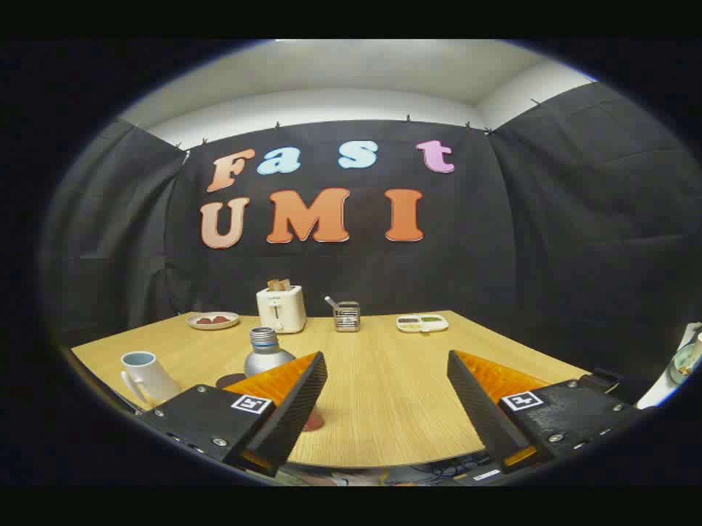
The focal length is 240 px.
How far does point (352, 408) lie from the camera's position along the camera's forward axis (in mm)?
308

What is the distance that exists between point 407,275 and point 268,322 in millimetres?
632

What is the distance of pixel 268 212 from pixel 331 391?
96.1 cm

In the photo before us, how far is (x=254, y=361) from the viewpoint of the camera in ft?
0.718

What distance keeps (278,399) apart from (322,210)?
3.408ft

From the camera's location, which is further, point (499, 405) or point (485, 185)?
point (485, 185)

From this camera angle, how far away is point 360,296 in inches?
41.11

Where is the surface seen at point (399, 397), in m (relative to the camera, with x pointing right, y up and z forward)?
(0.076, -0.263, 0.334)

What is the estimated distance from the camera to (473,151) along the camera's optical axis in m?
1.023

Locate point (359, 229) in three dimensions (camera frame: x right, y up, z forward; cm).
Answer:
(3.6, 17.1, 105.0)

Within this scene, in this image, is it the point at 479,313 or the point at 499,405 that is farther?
the point at 479,313

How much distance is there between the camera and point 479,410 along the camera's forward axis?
0.238 ft

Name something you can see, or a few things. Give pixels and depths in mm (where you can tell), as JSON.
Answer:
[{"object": "white cup", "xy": [145, 375]}, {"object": "little tray", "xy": [422, 323]}, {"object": "bottle", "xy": [265, 354], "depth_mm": 221}, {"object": "toaster", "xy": [281, 308], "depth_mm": 797}, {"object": "small plate", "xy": [213, 320]}]

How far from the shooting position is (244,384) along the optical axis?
0.309ft

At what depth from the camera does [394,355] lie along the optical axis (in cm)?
53.8

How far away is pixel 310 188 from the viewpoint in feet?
3.489

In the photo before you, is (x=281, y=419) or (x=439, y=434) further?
(x=439, y=434)

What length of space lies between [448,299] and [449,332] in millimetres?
387
